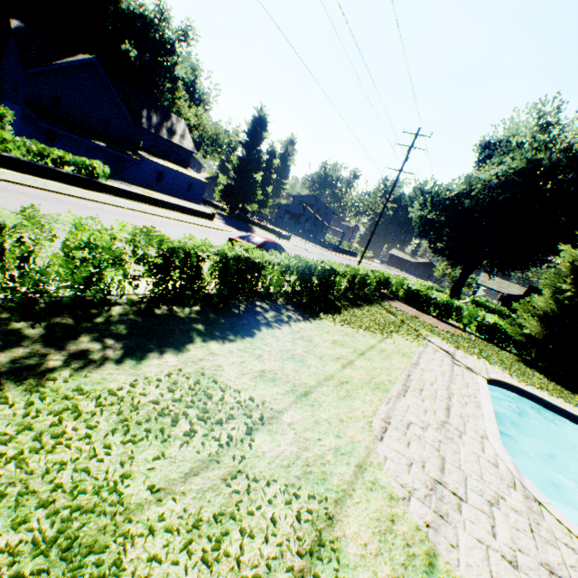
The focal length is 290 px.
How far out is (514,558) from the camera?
4.02m

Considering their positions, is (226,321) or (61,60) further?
(61,60)

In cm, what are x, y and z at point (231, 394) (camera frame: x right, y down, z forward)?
(-101, 185, 508)

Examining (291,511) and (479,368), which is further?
(479,368)

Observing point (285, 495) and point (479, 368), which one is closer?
point (285, 495)

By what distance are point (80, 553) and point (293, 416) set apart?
10.7 feet

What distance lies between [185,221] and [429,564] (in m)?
22.1

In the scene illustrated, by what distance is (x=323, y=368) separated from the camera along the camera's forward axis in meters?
7.34

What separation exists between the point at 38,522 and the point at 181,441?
1511 mm

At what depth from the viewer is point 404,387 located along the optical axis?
808cm

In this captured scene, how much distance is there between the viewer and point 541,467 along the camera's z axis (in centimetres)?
1255

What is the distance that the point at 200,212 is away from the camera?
87.6 feet

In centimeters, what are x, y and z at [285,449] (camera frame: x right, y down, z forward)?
(-5, 241, 435)

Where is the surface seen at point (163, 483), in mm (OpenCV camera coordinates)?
(-1391, 2164, 3213)

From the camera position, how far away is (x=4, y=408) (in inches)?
130

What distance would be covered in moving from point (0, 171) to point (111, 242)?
602 inches

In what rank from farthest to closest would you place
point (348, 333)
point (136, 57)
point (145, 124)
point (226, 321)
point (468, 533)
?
point (136, 57) → point (145, 124) → point (348, 333) → point (226, 321) → point (468, 533)

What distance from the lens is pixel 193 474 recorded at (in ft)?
11.3

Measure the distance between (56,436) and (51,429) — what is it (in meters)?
0.15

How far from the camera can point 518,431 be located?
12945 mm

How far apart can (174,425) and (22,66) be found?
40.7 m

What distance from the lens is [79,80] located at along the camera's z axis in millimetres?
31297

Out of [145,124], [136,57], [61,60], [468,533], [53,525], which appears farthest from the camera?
[136,57]
